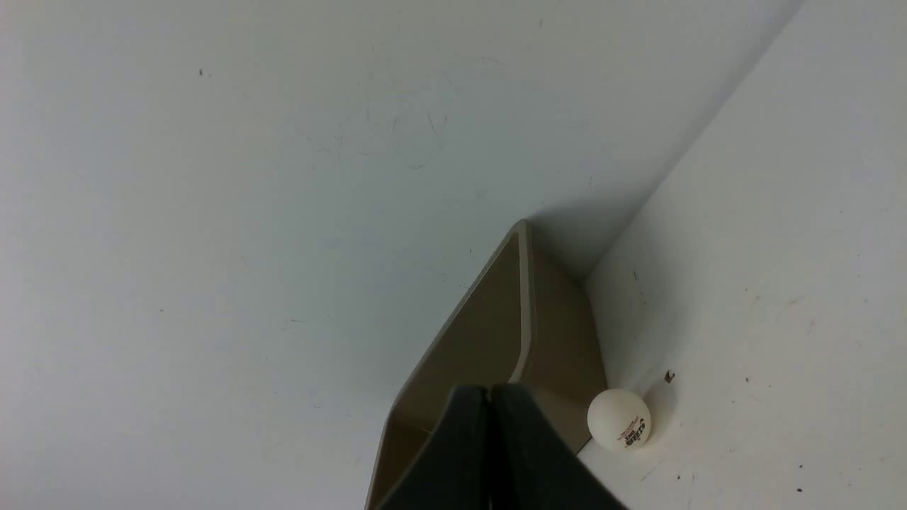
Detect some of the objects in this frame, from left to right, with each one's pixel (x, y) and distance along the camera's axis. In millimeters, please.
- brown box: [490, 330]; 653 mm
- white ping pong ball: [618, 420]; 412 mm

